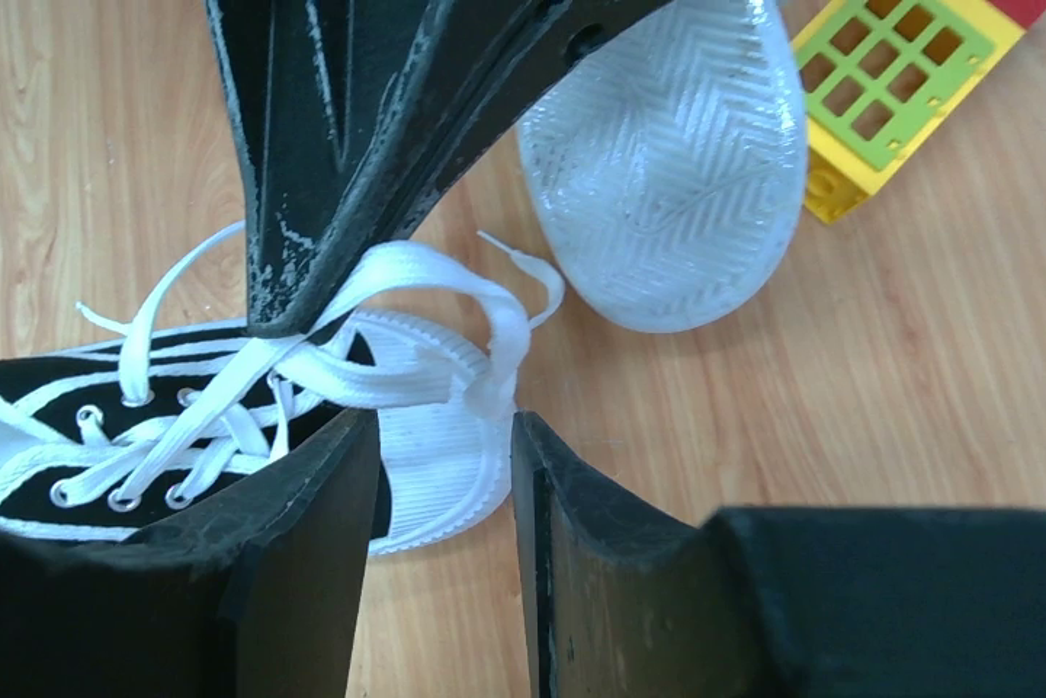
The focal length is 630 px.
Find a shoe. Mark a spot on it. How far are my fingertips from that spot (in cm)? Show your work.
Where the fingertips would meet: pixel (442, 421), depth ≈ 14.9 cm
Shoe: pixel (664, 137), depth ≈ 21.3 cm
Forward = object depth − fingertip depth = 21.3 − 14.9 = 6.4 cm
Right of the fingertips ≈ 7.4 cm
Down from the fingertips ≈ -8.9 cm
Distance = √(forward² + right² + down²) = √(6.4² + 7.4² + (-8.9)²) = 13.2 cm
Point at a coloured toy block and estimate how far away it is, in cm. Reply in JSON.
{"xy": [895, 57], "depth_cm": 24.3}
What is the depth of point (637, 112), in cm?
21.6
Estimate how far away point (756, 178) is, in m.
0.20
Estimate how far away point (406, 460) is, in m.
0.21
